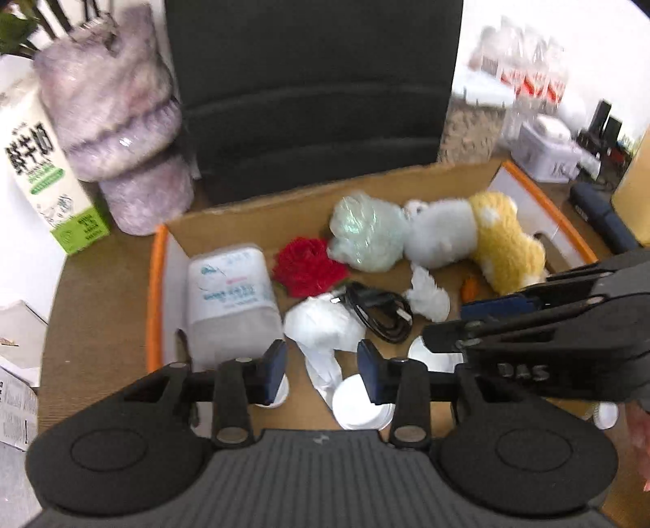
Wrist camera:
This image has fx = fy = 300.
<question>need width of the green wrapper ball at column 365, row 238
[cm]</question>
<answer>6.2 cm</answer>
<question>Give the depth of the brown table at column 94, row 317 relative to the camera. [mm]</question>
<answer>240 mm</answer>
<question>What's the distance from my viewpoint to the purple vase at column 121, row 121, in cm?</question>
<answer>19.0 cm</answer>
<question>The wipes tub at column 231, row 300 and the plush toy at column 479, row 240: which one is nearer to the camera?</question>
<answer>the wipes tub</answer>
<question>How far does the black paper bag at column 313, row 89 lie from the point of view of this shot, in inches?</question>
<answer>9.1 in</answer>
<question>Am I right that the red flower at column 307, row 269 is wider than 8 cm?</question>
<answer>no</answer>
